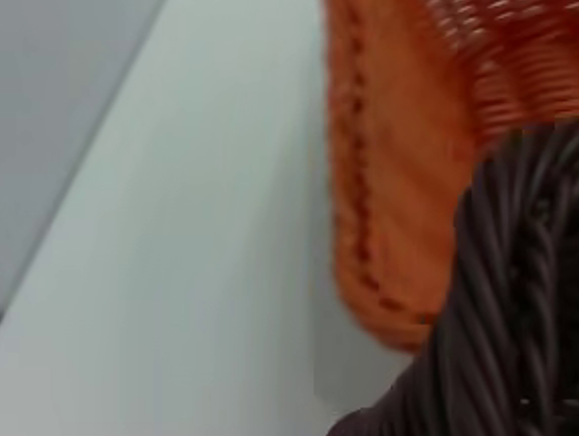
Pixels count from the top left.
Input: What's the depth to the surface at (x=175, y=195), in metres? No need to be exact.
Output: 0.56
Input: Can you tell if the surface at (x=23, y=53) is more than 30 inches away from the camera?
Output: no
